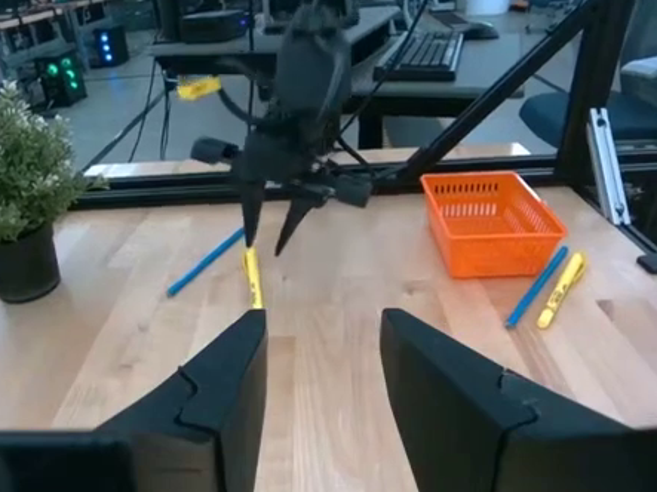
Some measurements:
A string stretched from point (625, 304) to point (18, 372) would measure 55.3 centimetres.
The real-world distance between point (132, 237) and point (466, 452) is approximately 59.4 centimetres.
Between point (625, 304) and point (132, 237), the one closer to the camera is point (625, 304).
From where the picture was taken, point (18, 372) is about 39.6 centimetres away.
Comparing point (466, 452) with point (192, 18), the object at greater depth is point (192, 18).
